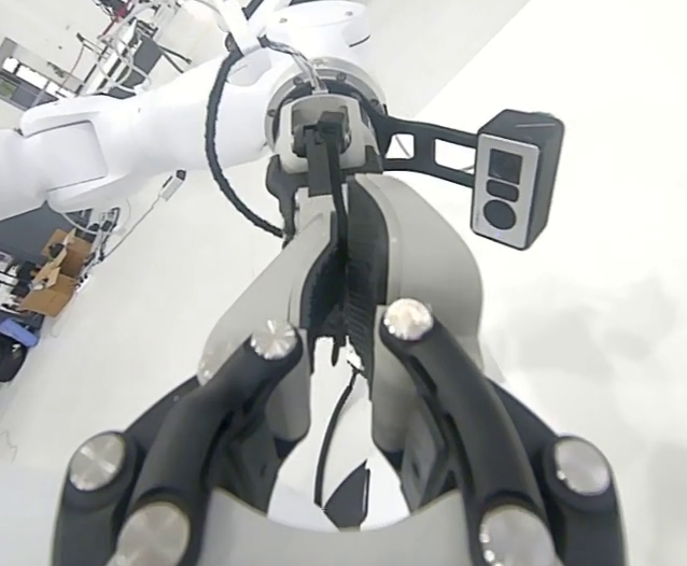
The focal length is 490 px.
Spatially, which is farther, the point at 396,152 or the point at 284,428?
the point at 396,152

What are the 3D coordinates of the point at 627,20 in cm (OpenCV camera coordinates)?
(32.5, -30.1, 50.4)

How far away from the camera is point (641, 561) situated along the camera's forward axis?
0.377 metres

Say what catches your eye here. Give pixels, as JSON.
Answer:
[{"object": "zip tie", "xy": [340, 220]}]

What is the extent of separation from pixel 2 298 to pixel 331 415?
434.2cm

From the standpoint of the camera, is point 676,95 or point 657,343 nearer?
point 657,343

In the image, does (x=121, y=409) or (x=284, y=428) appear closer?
(x=284, y=428)

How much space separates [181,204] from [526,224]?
11.188 ft

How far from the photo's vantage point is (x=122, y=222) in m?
4.296

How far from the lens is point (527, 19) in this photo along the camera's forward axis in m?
0.616

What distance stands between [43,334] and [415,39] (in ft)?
14.863

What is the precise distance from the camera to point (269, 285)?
0.102 meters

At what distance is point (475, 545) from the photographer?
0.066 metres

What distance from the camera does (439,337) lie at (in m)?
0.085

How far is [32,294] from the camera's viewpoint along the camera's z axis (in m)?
4.328

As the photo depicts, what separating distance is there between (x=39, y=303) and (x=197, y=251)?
248.2cm

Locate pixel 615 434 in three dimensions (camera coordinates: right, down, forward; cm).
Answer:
(21.6, 11.5, 40.7)

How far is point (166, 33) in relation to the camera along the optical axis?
4773 millimetres
